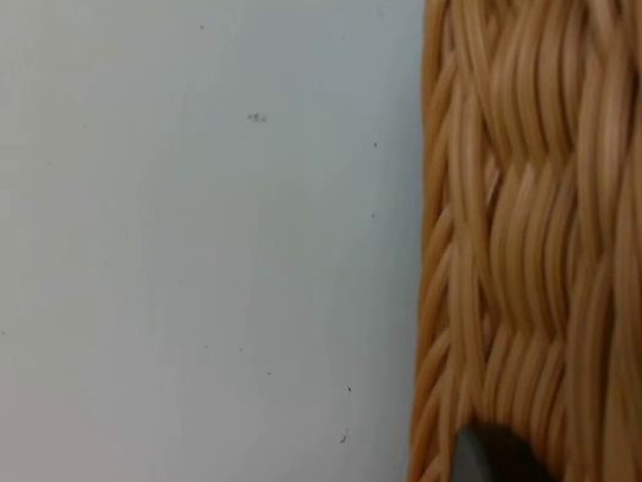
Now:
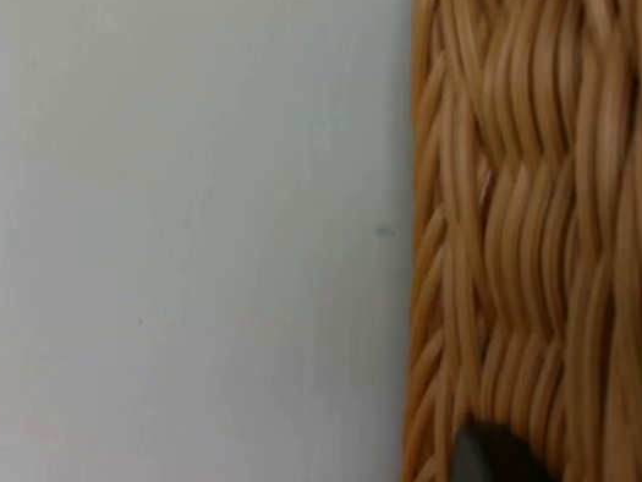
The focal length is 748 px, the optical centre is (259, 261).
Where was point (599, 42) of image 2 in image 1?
moved
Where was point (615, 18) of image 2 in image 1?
moved
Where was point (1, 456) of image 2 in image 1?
out of view
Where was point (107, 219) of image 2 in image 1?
[21, 81]
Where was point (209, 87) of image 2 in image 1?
out of view
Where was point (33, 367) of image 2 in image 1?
out of view
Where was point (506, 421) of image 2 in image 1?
moved
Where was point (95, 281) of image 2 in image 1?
[13, 127]
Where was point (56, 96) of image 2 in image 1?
out of view
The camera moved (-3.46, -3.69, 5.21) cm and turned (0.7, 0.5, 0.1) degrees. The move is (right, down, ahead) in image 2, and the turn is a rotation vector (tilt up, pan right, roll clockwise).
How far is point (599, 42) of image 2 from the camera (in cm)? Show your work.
In image 1: it moved, so can't triangulate
Estimated depth: about 11.3 cm
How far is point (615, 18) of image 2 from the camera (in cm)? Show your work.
In image 1: it moved, so can't triangulate
Estimated depth: about 11.3 cm
